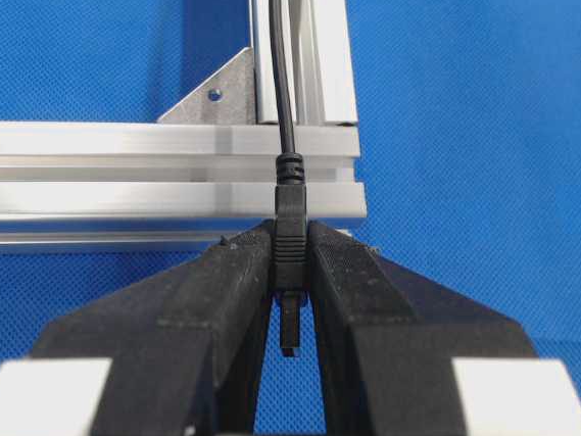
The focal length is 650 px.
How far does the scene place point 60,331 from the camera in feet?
0.243

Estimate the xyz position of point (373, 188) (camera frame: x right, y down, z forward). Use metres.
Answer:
(0.028, -0.010, 0.222)

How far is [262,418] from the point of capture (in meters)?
0.186

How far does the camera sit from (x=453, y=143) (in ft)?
0.767

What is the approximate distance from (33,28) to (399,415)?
20.6cm

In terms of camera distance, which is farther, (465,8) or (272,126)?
(465,8)

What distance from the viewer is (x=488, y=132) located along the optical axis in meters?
0.239

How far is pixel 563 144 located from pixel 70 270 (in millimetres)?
179

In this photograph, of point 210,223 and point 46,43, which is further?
point 46,43

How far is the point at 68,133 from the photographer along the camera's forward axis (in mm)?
182

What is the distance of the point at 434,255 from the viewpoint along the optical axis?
0.708ft

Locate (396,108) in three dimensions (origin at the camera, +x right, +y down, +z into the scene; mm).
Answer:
(38, -40, 236)

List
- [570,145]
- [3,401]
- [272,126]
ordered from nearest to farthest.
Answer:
[3,401] < [272,126] < [570,145]

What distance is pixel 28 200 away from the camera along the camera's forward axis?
0.171 m

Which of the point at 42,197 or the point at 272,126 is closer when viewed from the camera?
the point at 42,197

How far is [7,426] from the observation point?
61 mm

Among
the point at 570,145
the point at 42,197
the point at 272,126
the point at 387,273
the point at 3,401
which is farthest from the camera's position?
the point at 570,145

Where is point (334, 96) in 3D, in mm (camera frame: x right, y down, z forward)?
(13, -37, 198)

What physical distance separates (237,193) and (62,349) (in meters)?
0.114

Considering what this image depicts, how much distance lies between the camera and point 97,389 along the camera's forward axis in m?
0.065

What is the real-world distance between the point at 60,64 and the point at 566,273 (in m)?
0.186

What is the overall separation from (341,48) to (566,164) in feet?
0.321
